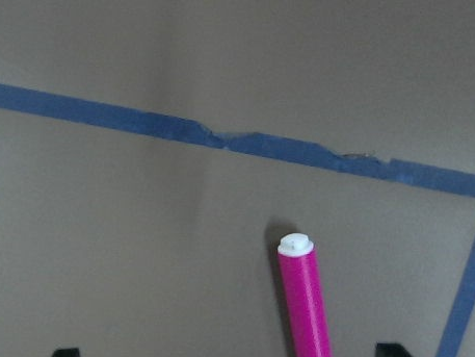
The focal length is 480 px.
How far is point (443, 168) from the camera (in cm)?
20.7
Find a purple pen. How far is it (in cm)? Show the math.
Pixel: (296, 253)
Opposite edges: (293, 337), (326, 331)
Span in pixels = sqrt((326 - 293)**2 + (337 - 331)**2) = 34 px
Physical span ~ 1.4 cm
Distance from the camera = focal length * physical span / span in pixels = 480 * 1.4 / 34 = 19.8 cm
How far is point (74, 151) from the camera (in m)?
0.205
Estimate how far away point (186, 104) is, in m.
0.201
